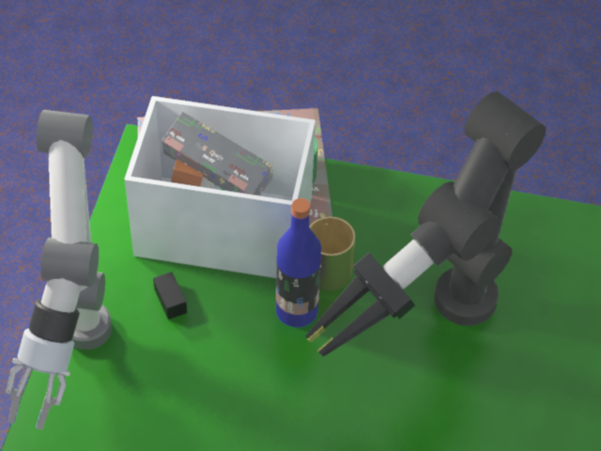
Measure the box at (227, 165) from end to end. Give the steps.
Physical size ≈ 19.8 cm
Opposite edges: (169, 130), (265, 188)
Apparent size = √((265 − 169)² + (188 − 130)²) = 112 px
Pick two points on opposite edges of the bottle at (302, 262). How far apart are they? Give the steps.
Physical size ≈ 7.3 cm
Opposite edges: (277, 261), (320, 263)
Apparent size = √((320 − 277)² + (263 − 261)²) = 43 px
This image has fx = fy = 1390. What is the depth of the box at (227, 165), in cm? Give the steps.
Depth = focal length × physical size / apparent size = 1390 × 19.8 / 112 = 245.7 cm
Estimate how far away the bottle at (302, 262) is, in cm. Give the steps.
Depth = focal length × physical size / apparent size = 1390 × 7.3 / 43 = 236.0 cm
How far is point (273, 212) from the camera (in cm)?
239.9
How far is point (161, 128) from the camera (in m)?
2.573
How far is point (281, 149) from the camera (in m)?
2.561
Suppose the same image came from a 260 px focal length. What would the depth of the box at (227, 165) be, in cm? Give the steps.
Depth = focal length × physical size / apparent size = 260 × 19.8 / 112 = 46.0 cm
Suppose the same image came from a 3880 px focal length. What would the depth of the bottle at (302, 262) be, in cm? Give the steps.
Depth = focal length × physical size / apparent size = 3880 × 7.3 / 43 = 658.7 cm
